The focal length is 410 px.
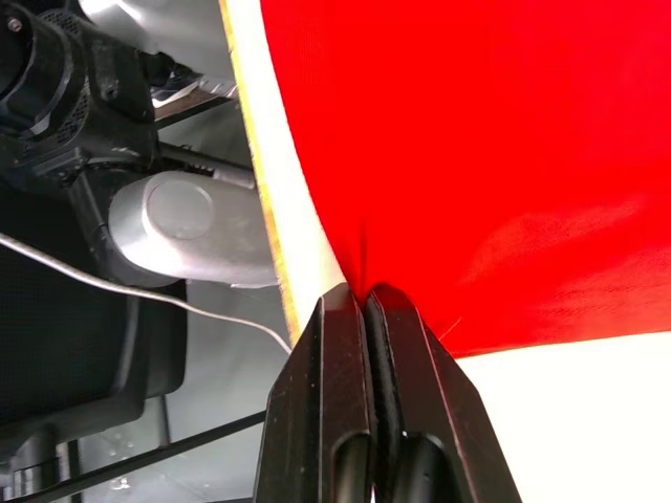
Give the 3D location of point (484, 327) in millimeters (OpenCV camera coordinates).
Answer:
(39, 19, 103)

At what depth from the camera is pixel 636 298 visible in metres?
0.104

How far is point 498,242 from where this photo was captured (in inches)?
4.15

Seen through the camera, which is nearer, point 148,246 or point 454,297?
point 454,297

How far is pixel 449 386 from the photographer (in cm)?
6.4

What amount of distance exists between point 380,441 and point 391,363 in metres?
0.012

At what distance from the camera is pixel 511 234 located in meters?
0.106

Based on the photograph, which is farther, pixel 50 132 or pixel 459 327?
pixel 50 132

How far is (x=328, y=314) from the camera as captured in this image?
7.6 centimetres

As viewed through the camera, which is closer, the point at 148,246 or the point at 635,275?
the point at 635,275

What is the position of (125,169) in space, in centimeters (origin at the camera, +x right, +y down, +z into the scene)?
(-17.7, -7.0, 35.0)

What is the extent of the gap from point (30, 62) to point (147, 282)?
0.592 feet

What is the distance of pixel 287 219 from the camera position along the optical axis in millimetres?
139

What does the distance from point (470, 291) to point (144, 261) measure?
0.292 metres

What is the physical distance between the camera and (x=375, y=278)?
9.0 centimetres

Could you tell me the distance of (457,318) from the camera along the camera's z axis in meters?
0.102

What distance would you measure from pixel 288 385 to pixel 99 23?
0.428 metres
